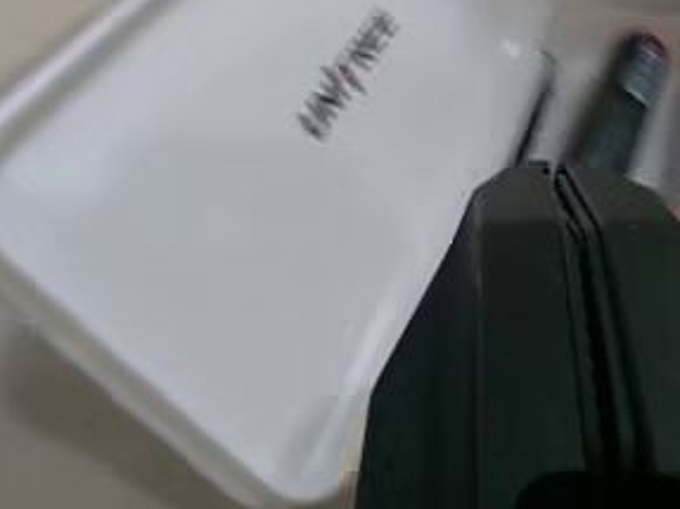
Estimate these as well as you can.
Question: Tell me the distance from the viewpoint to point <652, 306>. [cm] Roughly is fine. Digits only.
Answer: 7

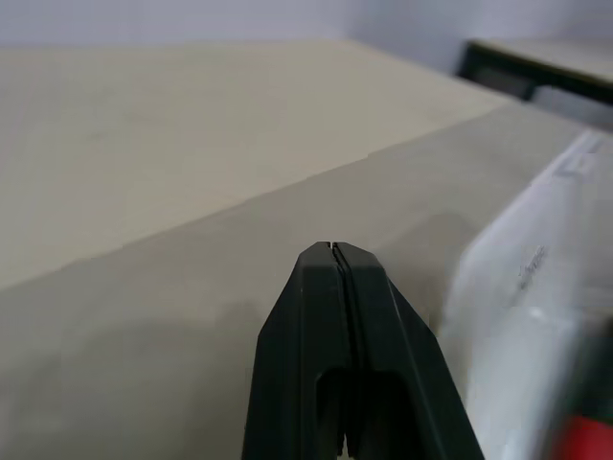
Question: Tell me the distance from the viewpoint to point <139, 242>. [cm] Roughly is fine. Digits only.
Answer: 19

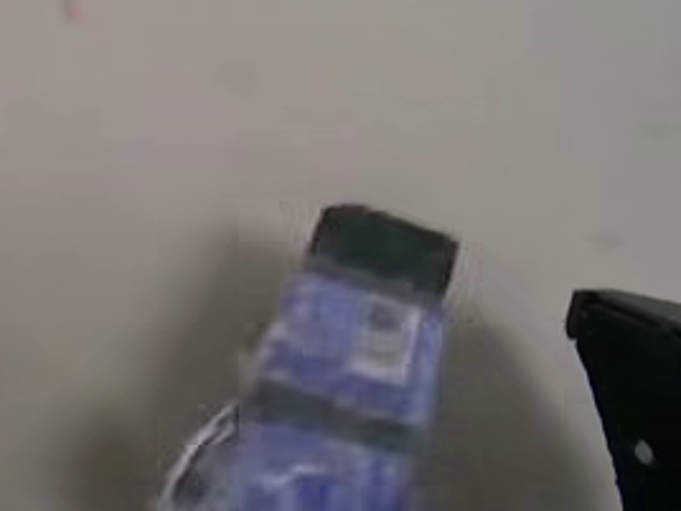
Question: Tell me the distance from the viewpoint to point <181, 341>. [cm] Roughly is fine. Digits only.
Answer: 11

